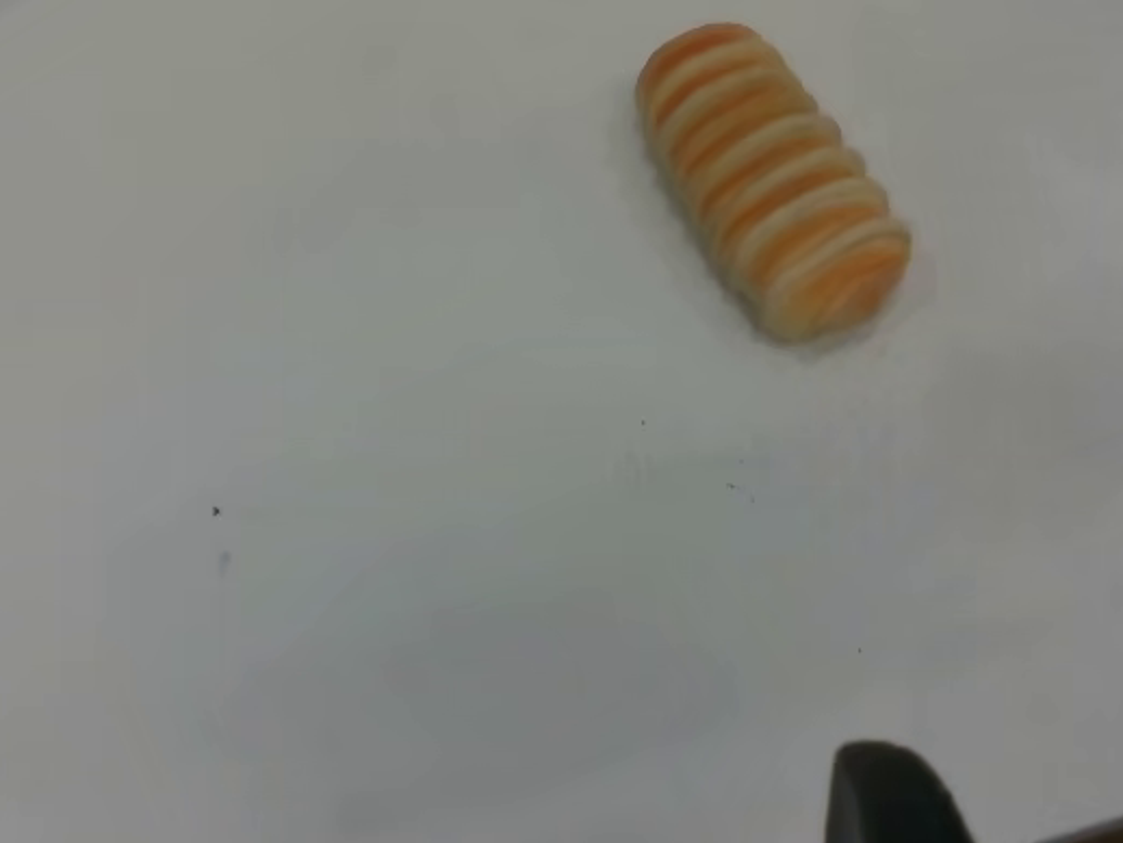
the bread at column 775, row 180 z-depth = 48.5 centimeters
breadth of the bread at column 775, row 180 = 6.5 centimeters
